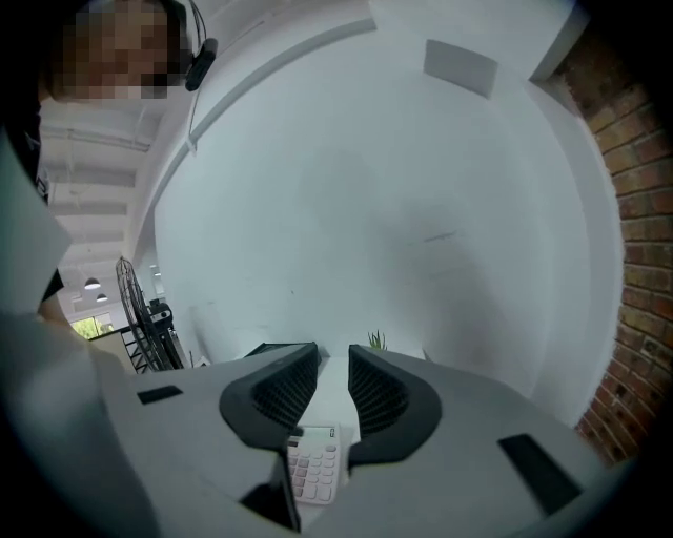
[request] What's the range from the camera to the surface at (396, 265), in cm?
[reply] 43.4
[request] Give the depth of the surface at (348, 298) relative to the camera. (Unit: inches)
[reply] 19.4
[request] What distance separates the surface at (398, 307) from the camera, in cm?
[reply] 44.5
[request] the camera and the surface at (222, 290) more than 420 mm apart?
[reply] yes
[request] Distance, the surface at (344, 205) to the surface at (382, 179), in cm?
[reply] 13.8
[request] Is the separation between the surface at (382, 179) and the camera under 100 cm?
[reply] yes
